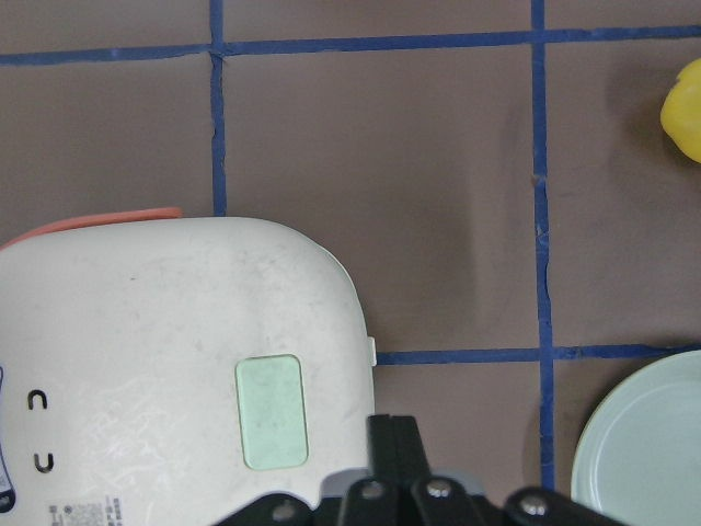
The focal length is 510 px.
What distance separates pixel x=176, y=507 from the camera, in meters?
roughly 0.202m
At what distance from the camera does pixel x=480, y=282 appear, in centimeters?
roughly 38.7cm
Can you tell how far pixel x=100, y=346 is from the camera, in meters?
roughly 0.201m
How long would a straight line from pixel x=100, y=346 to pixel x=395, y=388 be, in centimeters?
roughly 23.9cm
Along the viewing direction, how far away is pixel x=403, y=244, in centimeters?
roughly 38.8cm
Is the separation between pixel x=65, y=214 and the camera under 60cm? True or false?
true
